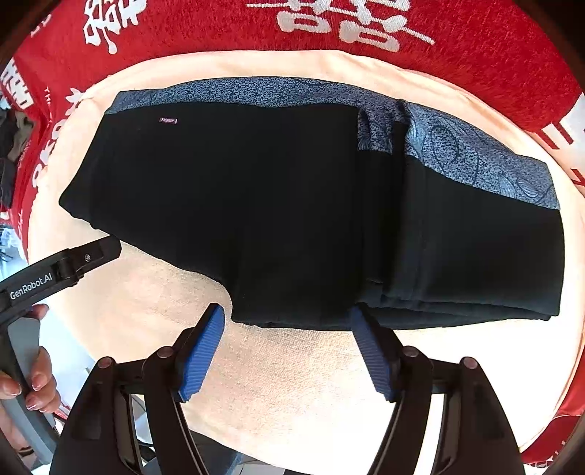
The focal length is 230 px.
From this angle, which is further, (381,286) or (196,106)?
(196,106)

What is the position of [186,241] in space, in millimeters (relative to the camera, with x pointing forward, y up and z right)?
(153, 4, -74)

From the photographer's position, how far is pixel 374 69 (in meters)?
0.170

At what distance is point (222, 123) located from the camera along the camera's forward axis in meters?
0.164

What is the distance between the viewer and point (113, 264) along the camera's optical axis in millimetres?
187

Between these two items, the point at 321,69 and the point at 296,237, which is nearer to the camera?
the point at 296,237

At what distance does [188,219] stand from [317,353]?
0.448 ft

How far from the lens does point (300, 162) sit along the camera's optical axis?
14.2cm

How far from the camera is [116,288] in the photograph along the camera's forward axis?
18.3 cm

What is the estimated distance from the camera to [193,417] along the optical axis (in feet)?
0.505

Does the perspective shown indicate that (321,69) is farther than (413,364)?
Yes

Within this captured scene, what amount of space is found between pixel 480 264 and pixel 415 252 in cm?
5.8

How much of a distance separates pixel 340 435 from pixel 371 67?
1.160 ft

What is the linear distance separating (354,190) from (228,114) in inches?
5.01

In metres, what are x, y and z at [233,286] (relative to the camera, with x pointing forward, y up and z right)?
(0.143, -0.026, -0.035)

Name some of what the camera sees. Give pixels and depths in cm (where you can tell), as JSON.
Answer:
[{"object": "red cloth", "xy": [456, 40]}, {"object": "blue patterned band", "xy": [493, 164]}, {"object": "pants", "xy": [292, 204], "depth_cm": 13.8}]

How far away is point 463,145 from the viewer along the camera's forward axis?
119 millimetres

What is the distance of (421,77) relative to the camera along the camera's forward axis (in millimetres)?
158
